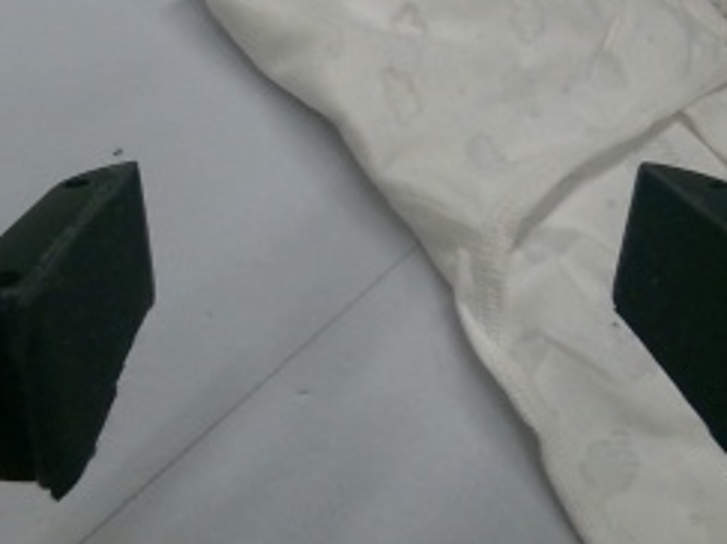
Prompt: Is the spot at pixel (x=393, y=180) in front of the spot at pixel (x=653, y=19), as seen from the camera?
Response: Yes.

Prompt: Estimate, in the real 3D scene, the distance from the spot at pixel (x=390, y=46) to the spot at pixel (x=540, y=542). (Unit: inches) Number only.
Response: 5.6

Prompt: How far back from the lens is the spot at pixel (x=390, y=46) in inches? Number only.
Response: 7.7

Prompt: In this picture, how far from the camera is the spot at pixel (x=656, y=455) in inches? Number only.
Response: 6.6

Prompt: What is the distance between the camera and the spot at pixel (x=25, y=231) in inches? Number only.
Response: 3.2

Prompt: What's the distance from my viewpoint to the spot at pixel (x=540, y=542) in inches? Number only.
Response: 6.1

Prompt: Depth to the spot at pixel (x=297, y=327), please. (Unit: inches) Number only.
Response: 6.5

